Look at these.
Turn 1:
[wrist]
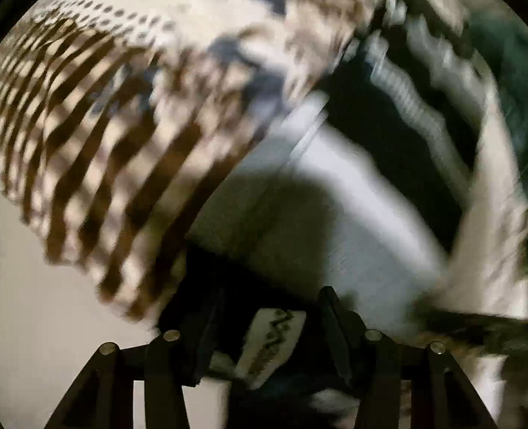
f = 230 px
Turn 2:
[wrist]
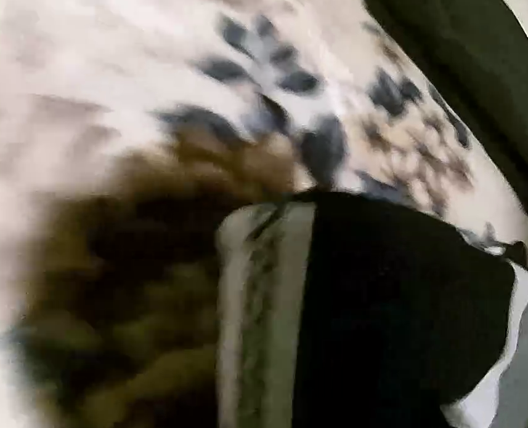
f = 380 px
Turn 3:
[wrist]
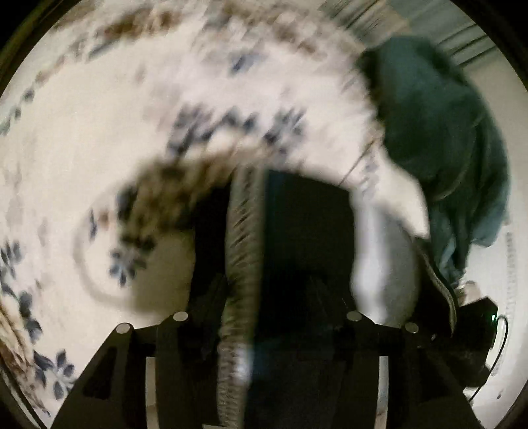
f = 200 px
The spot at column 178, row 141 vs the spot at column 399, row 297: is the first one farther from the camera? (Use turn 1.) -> Nope
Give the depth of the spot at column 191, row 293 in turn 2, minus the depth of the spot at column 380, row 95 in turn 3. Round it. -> -18 cm
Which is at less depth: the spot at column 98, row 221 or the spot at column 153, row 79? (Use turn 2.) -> The spot at column 98, row 221
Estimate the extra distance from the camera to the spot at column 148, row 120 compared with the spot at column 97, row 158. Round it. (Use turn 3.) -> About 3 cm
